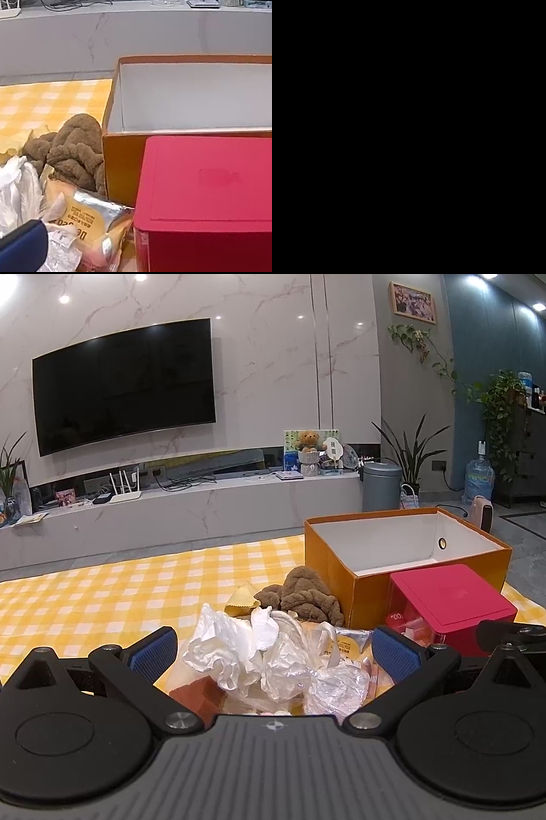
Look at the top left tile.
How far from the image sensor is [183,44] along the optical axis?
179.8 cm

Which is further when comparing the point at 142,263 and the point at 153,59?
the point at 153,59

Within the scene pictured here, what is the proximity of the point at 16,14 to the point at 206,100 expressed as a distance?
5.034 ft

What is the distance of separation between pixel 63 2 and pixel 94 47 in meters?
0.336

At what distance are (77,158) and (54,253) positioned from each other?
0.443ft

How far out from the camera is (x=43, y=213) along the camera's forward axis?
0.343 metres

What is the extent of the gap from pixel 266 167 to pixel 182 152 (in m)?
0.068

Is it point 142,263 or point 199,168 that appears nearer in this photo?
point 142,263

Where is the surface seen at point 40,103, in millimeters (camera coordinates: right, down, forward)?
(-167, -56, 656)

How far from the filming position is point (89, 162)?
0.396 m

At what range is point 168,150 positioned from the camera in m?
0.308

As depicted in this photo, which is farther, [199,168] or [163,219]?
[199,168]

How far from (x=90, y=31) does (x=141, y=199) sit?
1617 millimetres

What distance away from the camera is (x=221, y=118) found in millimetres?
545

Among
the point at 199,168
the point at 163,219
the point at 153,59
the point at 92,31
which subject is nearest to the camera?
the point at 163,219

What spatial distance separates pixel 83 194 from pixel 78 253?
0.072 m

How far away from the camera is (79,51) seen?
181.9cm

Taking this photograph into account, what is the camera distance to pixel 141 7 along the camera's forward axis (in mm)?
1768

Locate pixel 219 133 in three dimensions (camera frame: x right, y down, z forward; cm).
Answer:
(7.2, -0.2, 32.9)

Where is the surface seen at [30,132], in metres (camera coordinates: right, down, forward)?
(-0.161, -0.005, 0.569)

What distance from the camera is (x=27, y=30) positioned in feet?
5.779

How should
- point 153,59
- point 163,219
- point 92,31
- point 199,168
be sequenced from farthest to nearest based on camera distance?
point 92,31
point 153,59
point 199,168
point 163,219

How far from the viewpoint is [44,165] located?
0.402m
